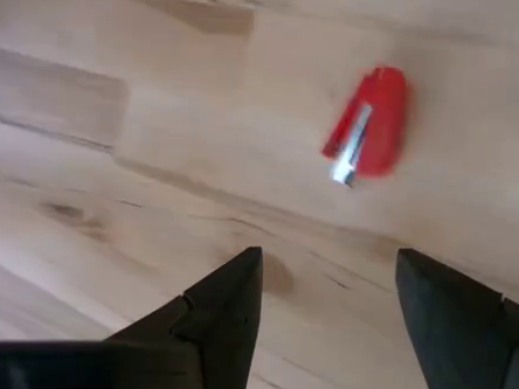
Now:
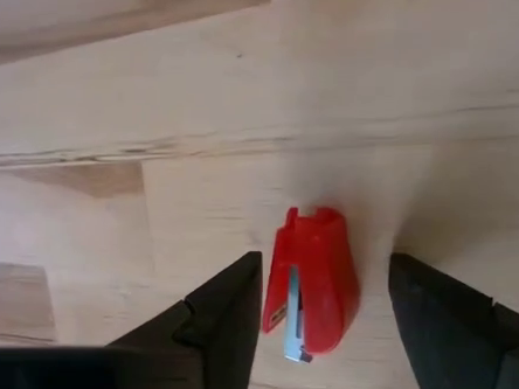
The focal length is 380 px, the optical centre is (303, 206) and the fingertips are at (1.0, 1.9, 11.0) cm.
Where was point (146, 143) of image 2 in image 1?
out of view
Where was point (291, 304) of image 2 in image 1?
[354, 135]
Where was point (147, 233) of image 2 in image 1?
[240, 69]
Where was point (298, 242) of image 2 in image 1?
[378, 89]
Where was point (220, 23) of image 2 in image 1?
out of view
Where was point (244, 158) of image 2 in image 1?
[346, 26]
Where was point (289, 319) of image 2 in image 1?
[347, 148]
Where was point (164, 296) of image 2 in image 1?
[235, 126]
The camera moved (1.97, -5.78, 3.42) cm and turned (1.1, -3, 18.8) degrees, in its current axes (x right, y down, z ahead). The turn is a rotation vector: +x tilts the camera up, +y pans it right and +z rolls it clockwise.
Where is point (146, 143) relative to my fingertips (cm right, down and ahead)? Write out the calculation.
Same point in image 1: out of view, so can't triangulate
Estimated depth ≈ 13.4 cm
Right of the camera = (x - centre x) · depth / focal length = (146 - 303) · 13.4 / 380 = -5.5 cm
Down from the camera = (y - centre y) · depth / focal length = (143 - 206) · 13.4 / 380 = -2.2 cm
Offset = (right, down, depth) - fingertips = (-5.5, -2.2, 13.4) - (1.0, 1.9, 11.0) = (-6.5, -4.1, 2.4) cm
Between the fingers? no
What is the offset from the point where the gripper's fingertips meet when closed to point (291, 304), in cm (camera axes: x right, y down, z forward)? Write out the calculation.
Same point in image 1: (354, 135)
Lens distortion: small
Corrected for the turn = (354, 135) rotated by (-1.1, 3, -18.8) degrees = (349, 126)
Disparity in y = 126 - 304 = -178 px
Pixels from centre = 126 - 206 = -80 px
Depth = (focal length · move down - pixels from centre · move ahead) / disparity = (380 · (-5.78) - (-80) · 3.42) / (-178) = (-2196.4 - (-273.6)) / (-178) = -1922.8 / (-178) = 10.8 cm
Right of the camera = (x - centre x) · depth / focal length = (291 - 303) · 10.8 / 380 = -0.3 cm
Down from the camera = (y - centre y) · depth / focal length = (304 - 206) · 10.8 / 380 = 2.8 cm
Offset = (right, down, depth) - fingertips = (-0.3, 2.8, 10.8) - (1.0, 1.9, 11.0) = (-1.3, 0.9, -0.2) cm
Between the fingers? yes
